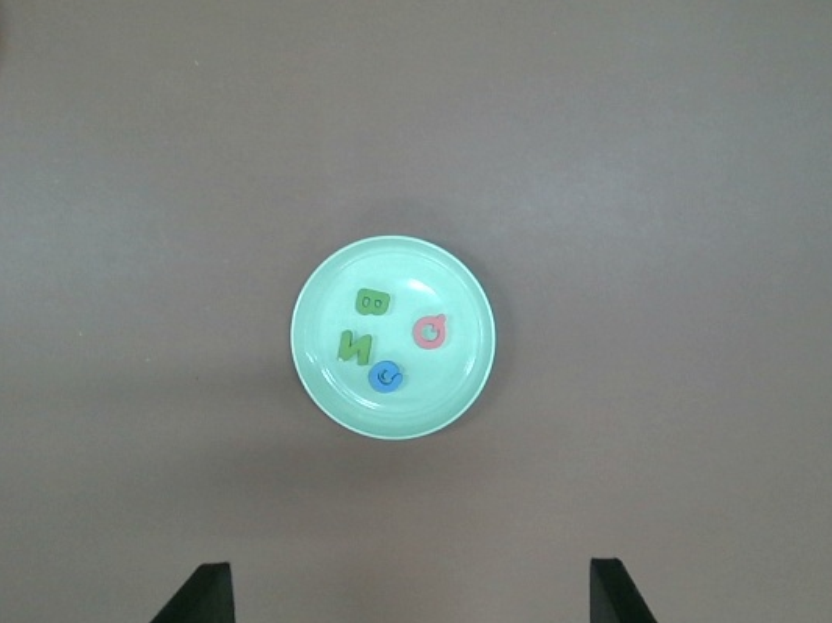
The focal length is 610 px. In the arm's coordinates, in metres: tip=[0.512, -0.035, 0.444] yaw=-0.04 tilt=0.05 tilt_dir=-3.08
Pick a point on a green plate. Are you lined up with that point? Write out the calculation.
Green plate: at (394, 333)
Spot straight below the gripper: (459, 356)
Offset right in the image ≈ -0.065 m
Offset up in the image ≈ 0.023 m
Image right, in the arm's axes = (cos(yaw), sin(yaw)) = (cos(-0.04), sin(-0.04)) = (0.999, -0.040)
Image up, in the arm's axes = (-sin(yaw), cos(yaw)) = (0.040, 0.999)
Move = offset right · image right + offset up · image up = -0.065 · (0.999, -0.040) + 0.023 · (0.040, 0.999) = (-0.064, 0.026) m
Target = tip + move = (0.512, -0.035) + (-0.064, 0.026) = (0.448, -0.009) m
Distance to move = √((-0.064)² + 0.026²) = 0.069 m
Lined up (within 0.02 m)? 0.069 ≥ 0.02, so no
